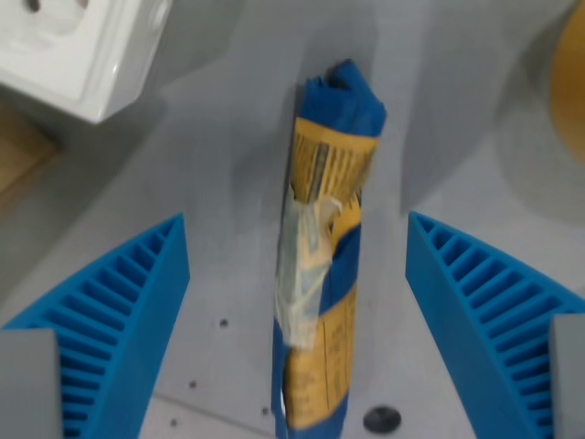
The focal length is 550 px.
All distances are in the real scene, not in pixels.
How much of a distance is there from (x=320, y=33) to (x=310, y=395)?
0.432 ft

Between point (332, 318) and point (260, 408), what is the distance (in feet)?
0.27

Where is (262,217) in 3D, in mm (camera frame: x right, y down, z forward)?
(-13, -3, 219)

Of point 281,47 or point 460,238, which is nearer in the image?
point 460,238

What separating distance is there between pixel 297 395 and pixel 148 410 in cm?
8.8

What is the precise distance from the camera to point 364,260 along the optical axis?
228mm

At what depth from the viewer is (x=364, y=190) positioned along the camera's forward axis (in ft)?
0.71

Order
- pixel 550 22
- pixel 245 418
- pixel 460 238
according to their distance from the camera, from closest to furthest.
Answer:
1. pixel 460 238
2. pixel 550 22
3. pixel 245 418

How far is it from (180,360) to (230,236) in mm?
66

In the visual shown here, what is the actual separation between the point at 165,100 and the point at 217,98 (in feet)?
0.06

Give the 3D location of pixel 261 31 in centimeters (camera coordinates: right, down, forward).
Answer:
(-1.2, -6.7, 19.1)

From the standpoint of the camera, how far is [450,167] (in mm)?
211

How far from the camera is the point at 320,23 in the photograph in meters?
0.19

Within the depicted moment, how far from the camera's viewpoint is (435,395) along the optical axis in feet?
0.84

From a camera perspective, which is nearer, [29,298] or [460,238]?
[460,238]

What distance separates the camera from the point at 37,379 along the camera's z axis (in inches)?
3.40

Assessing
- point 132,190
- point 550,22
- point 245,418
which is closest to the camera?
point 550,22

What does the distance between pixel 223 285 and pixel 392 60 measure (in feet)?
0.36

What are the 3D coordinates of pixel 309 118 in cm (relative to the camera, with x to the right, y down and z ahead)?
(0.4, -3.5, 17.8)

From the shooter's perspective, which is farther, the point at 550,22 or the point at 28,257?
the point at 28,257

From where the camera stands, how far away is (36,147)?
0.627 ft

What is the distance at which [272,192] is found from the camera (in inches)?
8.46

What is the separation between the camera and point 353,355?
0.25 m
